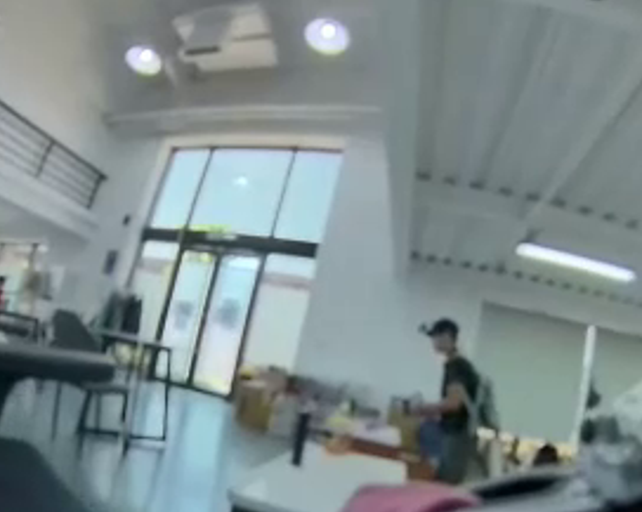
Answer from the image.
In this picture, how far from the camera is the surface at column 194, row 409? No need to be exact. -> About 145 inches.
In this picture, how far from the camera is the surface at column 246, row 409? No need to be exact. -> About 148 inches.
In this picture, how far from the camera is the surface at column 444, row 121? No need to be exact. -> About 95 inches.
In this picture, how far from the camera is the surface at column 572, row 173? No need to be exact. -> About 96 inches.
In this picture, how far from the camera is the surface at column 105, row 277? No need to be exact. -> About 217 inches.
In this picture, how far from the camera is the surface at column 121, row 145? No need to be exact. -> About 252 inches.
